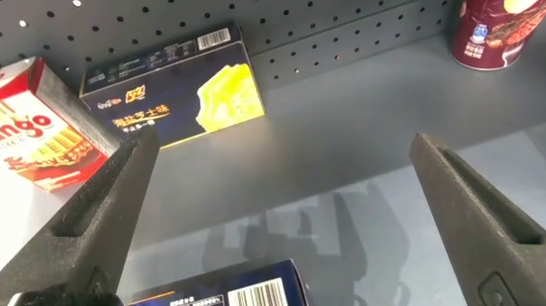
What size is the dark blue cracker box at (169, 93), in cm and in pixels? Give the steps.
True span ≈ 15.8 cm
Edge pixels: (97, 117), (251, 68)
Span in pixels = √((251 - 97)² + (117 - 68)²) = 162 px
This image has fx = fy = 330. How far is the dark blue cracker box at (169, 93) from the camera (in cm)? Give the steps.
Depth = focal length × true span / span in pixels = 330 × 15.8 / 162 = 32.2 cm
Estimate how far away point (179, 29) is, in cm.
31.2
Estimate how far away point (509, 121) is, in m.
0.308
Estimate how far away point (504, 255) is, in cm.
7.5
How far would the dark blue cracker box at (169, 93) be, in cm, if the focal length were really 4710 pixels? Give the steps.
Depth = focal length × true span / span in pixels = 4710 × 15.8 / 162 = 459.4 cm
